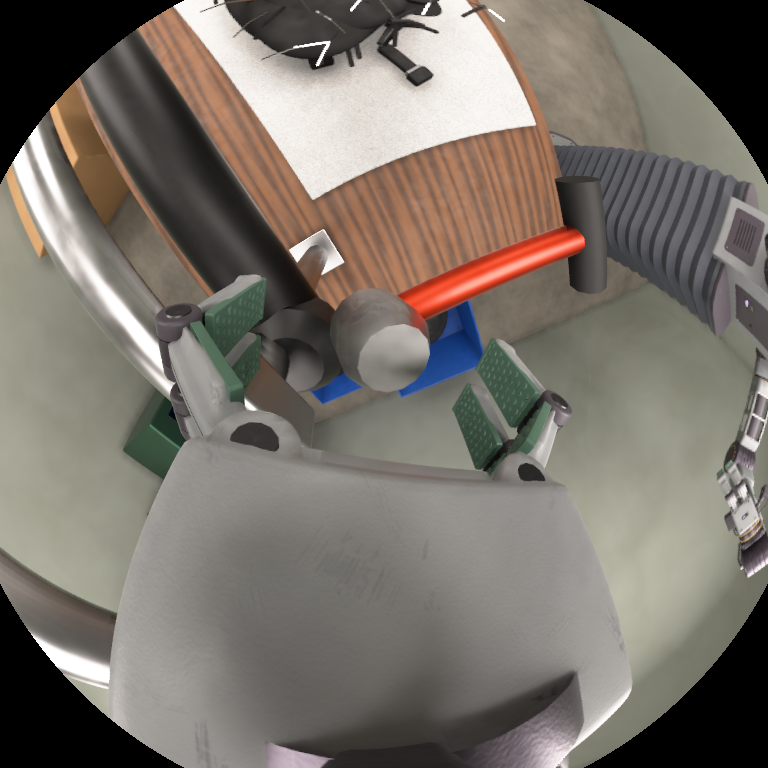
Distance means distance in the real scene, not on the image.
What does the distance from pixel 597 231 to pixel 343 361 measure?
0.218 meters

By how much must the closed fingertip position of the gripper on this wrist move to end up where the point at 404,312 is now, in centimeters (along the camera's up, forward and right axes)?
(2.4, 1.4, 1.7)

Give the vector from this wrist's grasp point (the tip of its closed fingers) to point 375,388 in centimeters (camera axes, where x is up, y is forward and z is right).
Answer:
(-1.9, 2.6, 0.1)

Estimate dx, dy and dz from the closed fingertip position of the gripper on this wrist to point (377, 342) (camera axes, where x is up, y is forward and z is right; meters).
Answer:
(0.006, 0.009, 0.002)

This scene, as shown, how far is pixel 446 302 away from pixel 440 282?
0.014 m

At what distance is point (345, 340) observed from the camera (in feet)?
0.467

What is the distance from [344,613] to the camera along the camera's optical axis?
20 millimetres

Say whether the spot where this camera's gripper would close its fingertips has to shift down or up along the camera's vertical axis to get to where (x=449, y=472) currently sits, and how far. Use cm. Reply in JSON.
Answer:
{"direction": "down", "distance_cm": 3.4}

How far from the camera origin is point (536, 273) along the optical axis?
1319 millimetres

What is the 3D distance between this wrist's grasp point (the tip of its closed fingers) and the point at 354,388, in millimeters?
1437

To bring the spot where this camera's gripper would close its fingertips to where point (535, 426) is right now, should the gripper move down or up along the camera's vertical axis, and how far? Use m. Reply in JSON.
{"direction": "down", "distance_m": 0.029}

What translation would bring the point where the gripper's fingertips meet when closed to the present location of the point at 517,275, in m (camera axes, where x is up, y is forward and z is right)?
(0.062, 0.033, 0.102)

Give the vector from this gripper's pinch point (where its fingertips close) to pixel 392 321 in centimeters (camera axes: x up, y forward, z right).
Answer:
(1.7, 0.8, 1.0)

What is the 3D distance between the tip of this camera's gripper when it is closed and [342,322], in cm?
3.6

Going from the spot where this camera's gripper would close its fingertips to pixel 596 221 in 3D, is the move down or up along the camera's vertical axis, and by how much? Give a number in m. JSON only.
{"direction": "up", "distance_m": 0.108}

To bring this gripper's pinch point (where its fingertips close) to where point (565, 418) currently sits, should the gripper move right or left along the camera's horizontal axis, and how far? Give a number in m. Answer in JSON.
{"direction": "right", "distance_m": 0.075}

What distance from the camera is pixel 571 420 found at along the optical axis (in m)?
1.124

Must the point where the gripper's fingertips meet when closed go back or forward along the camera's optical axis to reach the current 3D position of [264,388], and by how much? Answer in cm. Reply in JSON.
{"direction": "forward", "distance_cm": 3.6}

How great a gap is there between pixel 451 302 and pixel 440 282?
0.051 feet

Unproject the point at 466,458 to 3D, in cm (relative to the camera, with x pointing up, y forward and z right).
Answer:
(-39.5, 129.9, 43.7)
